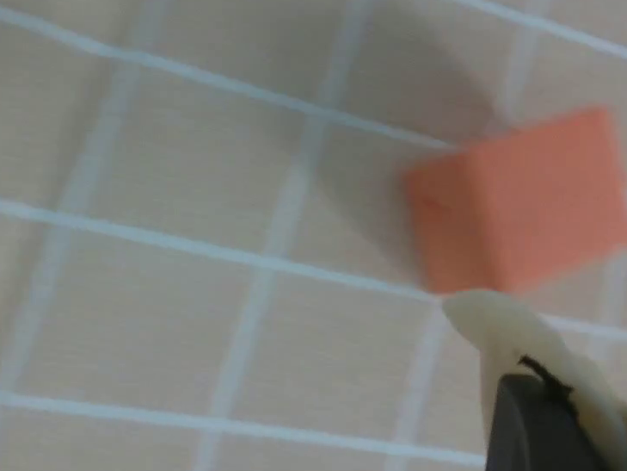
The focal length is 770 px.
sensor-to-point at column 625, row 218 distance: 17.9 cm
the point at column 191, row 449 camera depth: 18.0 cm
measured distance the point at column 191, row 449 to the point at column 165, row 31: 9.9 cm
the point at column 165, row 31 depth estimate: 18.5 cm
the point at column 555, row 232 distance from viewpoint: 17.4 cm
